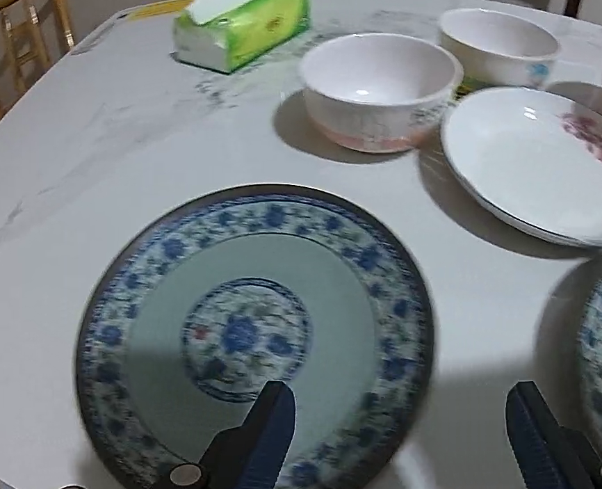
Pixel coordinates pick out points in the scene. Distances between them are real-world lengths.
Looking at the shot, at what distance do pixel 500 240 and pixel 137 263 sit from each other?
22.9cm

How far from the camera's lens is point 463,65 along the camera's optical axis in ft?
1.053

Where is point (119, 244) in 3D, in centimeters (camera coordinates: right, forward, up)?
(-13.2, 29.1, 0.2)

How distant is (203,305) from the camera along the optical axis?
0.789ft

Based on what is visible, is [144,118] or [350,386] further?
[144,118]

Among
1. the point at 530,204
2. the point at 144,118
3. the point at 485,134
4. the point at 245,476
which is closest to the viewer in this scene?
the point at 245,476

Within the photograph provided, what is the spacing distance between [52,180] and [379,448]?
14.41 inches

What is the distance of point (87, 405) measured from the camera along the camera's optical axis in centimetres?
19.3

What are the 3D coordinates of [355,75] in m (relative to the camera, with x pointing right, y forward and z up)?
(0.039, 0.332, 0.139)

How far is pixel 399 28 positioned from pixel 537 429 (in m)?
0.499

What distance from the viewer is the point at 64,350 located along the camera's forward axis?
24.3 centimetres

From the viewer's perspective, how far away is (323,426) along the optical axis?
0.619 feet

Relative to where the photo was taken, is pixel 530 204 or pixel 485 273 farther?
pixel 530 204

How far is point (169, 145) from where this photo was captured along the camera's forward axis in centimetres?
35.7

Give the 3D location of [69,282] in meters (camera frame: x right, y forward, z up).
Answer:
(-0.170, 0.277, -0.023)

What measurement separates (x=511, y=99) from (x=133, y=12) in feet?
2.163

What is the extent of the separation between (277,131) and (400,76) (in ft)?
0.365

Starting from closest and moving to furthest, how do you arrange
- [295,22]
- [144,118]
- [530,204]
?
[530,204] < [144,118] < [295,22]

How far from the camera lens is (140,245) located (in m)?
0.255

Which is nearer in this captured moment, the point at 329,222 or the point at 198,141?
the point at 329,222

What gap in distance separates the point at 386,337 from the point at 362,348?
0.044 ft

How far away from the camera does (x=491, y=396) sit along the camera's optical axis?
191 mm

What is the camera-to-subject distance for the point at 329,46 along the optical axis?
1.029ft
